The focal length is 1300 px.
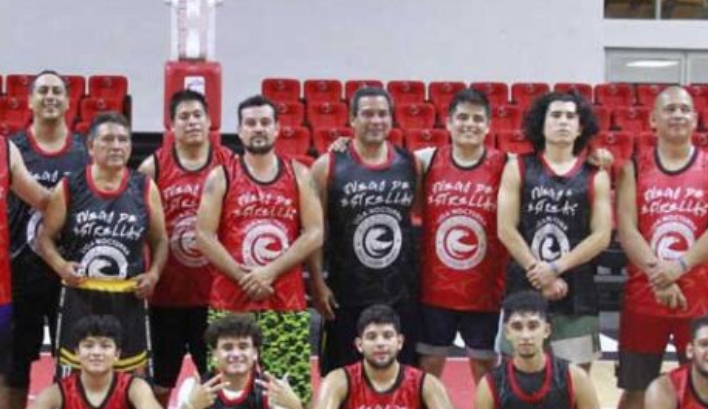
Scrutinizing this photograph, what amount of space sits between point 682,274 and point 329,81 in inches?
343

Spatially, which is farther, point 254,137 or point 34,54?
point 34,54

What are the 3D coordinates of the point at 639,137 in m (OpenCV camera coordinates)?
(2.79, -0.66, 13.07)

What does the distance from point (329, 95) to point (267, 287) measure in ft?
27.6

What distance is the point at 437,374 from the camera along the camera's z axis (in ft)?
19.1

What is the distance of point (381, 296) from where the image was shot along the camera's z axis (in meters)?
5.71

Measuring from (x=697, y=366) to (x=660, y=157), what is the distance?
0.99 meters

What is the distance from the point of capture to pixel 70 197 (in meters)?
5.48

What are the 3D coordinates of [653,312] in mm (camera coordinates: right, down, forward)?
(1274, 462, 5679)

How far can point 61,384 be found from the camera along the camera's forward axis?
530 centimetres

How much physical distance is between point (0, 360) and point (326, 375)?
1417 millimetres

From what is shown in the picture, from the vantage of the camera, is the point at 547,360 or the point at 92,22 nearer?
the point at 547,360

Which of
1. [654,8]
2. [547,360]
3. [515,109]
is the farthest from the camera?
[654,8]

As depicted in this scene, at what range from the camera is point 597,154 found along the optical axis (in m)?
5.72

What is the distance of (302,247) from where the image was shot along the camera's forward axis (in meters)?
5.50

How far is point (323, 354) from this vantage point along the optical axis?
5908mm

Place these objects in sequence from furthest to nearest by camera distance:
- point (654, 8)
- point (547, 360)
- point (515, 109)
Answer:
point (654, 8)
point (515, 109)
point (547, 360)

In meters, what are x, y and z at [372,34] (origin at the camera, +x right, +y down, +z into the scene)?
(0.20, -1.92, 14.84)

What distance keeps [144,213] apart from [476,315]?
151 cm

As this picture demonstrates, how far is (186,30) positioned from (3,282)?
746cm

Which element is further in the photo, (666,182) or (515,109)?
(515,109)

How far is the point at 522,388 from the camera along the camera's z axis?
5.24 metres

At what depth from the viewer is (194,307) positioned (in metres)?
5.88
